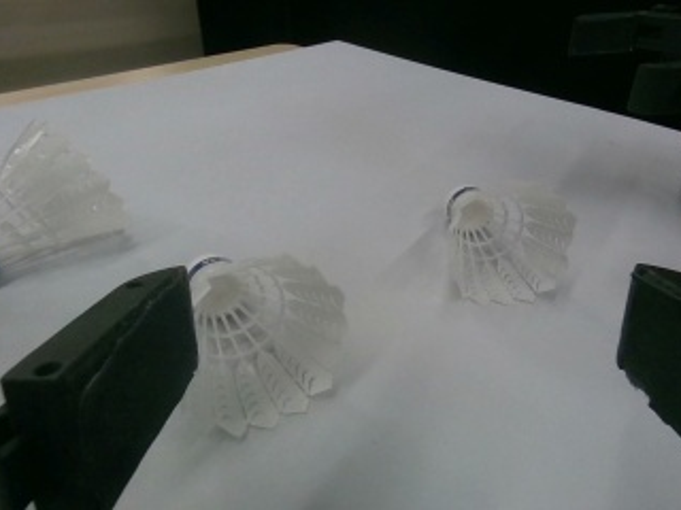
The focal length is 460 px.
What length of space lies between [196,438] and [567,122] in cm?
42.5

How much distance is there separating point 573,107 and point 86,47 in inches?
52.07

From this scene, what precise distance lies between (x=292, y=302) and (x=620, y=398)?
137mm

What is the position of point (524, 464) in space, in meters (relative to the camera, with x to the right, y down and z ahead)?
(0.064, 0.073, 0.157)

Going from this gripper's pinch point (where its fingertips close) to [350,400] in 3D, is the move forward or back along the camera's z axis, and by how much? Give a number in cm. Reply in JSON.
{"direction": "forward", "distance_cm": 6.3}

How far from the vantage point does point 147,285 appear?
0.08 metres

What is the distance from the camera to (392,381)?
18.3 cm

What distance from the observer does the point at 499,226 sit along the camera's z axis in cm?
24.3

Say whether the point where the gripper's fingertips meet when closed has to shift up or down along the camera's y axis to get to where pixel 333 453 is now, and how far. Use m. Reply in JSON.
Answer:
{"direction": "down", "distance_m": 0.061}

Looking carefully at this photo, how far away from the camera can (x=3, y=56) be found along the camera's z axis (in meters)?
1.21

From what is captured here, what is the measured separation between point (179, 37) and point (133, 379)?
62.62 inches

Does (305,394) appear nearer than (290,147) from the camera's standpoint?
Yes

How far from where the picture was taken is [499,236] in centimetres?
24.6

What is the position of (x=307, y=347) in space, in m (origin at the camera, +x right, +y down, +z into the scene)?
(-0.013, 0.037, 0.187)

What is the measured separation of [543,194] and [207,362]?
0.17m

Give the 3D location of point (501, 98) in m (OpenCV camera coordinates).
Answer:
(0.169, -0.165, 0.478)

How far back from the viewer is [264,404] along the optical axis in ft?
0.57

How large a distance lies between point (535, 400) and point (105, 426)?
162 mm

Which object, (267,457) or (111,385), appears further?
(267,457)

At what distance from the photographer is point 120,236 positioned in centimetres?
25.2

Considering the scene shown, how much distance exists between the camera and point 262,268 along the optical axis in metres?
0.18

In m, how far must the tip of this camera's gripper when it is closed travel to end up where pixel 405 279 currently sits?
0.12

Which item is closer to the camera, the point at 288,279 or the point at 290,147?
the point at 288,279

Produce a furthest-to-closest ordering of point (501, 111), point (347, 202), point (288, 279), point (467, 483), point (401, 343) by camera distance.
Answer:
1. point (501, 111)
2. point (347, 202)
3. point (401, 343)
4. point (288, 279)
5. point (467, 483)

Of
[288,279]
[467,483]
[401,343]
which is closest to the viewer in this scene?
[467,483]

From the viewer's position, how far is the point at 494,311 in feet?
0.72

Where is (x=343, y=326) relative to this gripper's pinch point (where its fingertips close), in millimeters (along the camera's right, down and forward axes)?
(-13, 19, 60)
